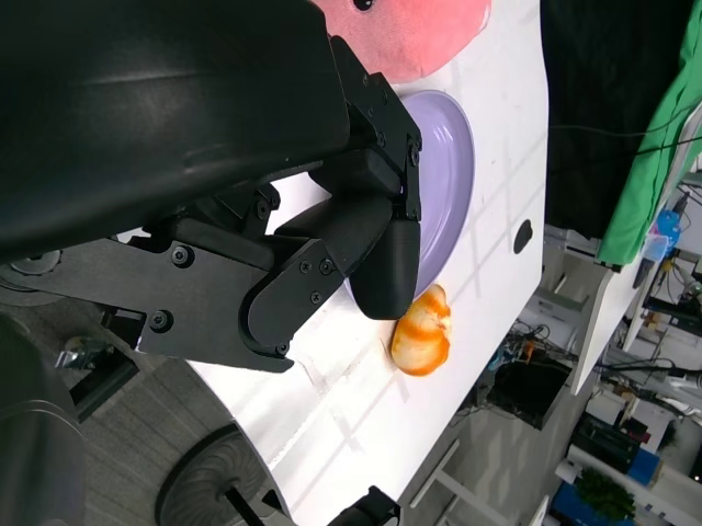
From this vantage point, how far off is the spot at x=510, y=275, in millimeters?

The spot at x=510, y=275 sits about 731 mm away.

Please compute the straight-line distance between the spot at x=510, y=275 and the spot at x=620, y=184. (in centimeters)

I'd say 40 cm.

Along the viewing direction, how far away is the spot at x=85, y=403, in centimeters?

It's 87 cm away.

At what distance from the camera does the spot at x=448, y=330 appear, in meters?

The depth is 0.52 m.

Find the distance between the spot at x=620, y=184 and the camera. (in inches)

I'd estimate 36 in.

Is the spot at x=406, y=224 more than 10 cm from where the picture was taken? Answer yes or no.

yes

